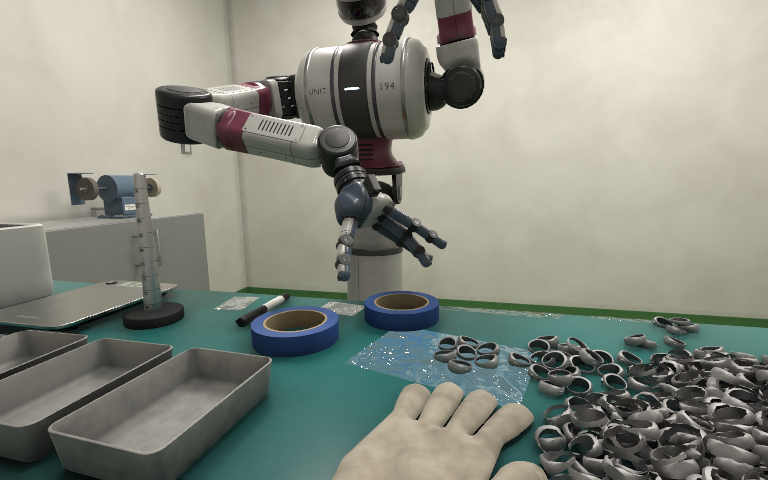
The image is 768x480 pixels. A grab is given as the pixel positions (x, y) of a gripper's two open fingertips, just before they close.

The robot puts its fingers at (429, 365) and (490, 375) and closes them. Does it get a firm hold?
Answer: Yes

